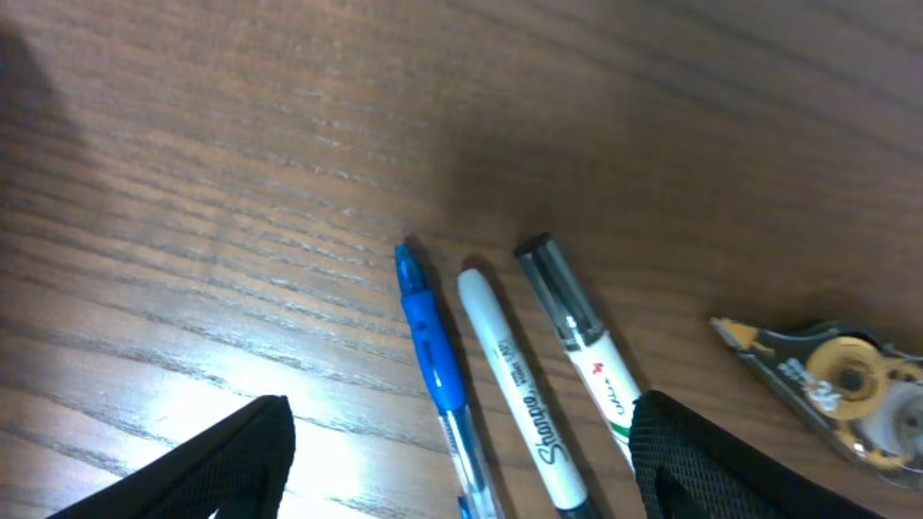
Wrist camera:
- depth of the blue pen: 15.4cm.
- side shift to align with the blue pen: 0.7cm left.
